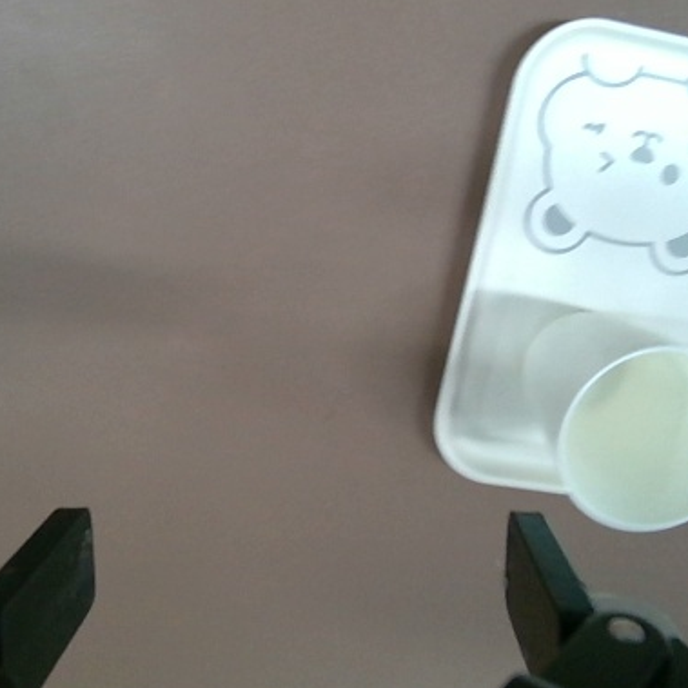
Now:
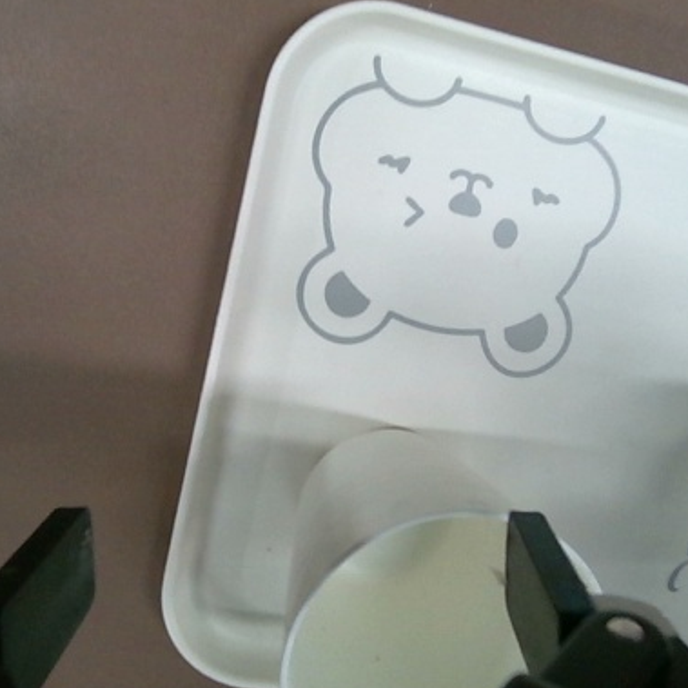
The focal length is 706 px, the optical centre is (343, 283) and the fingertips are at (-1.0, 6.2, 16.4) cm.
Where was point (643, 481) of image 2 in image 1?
out of view
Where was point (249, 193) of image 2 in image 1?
[502, 154]
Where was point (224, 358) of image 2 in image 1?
[478, 265]
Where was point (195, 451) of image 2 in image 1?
[461, 326]
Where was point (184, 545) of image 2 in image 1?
[448, 392]
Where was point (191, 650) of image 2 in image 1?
[456, 458]
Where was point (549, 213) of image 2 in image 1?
out of view
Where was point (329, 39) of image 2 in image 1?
[555, 45]
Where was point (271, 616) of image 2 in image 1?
[501, 438]
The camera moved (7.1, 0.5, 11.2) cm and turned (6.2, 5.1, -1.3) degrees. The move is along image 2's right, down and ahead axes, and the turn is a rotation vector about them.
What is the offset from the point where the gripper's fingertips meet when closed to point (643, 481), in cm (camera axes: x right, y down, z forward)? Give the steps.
Match in image 1: out of view, so can't triangulate
Depth ≈ 25.1 cm
Right of the camera = (x − centre x) × depth ÷ focal length = (643 − 343) × 25.1 ÷ 706 = 10.7 cm
Down from the camera = (y − centre y) × depth ÷ focal length = (481 − 283) × 25.1 ÷ 706 = 7.0 cm
From the fingertips = (right, down, depth) − fingertips = (10.7, 7.0, 25.1) − (-1.0, 6.2, 16.4) = (11.7, 0.8, 8.7) cm
Between the fingers? no
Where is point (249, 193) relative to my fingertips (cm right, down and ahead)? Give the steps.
Match in image 1: (502, 154)
Lens distortion: small
Without the rotation = (502, 154) rotated by (-6.2, -5.1, 1.3) degrees = (437, 236)
Disparity in x = 437 − 249 = 188 px
Pixels from centre = 437 − 343 = 94 px
Depth = (focal length × move right − pixels from centre × move ahead) ÷ disparity = (706 × 7.1 − 94 × 11.2) ÷ 188 = (5012.6 − 1052.8) ÷ 188 = 3959.8 ÷ 188 = 21.1 cm
Right of the camera = (x − centre x) × depth ÷ focal length = (249 − 343) × 21.1 ÷ 706 = -2.8 cm
Down from the camera = (y − centre y) × depth ÷ focal length = (193 − 283) × 21.1 ÷ 706 = -2.7 cm
From the fingertips = (right, down, depth) − fingertips = (-2.8, -2.7, 21.1) − (-1.0, 6.2, 16.4) = (-1.8, -8.9, 4.7) cm
Between the fingers? no
